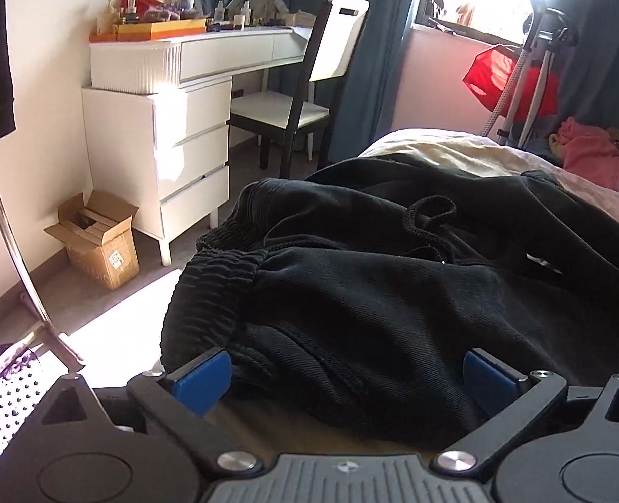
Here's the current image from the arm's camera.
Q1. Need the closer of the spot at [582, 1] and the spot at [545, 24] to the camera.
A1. spot at [545, 24]

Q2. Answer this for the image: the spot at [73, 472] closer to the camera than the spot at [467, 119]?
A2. yes

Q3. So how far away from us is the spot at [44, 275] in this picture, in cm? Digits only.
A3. 122.0

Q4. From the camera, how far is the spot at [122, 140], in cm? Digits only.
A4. 111.4

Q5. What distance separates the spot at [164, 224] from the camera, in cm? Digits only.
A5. 125.5

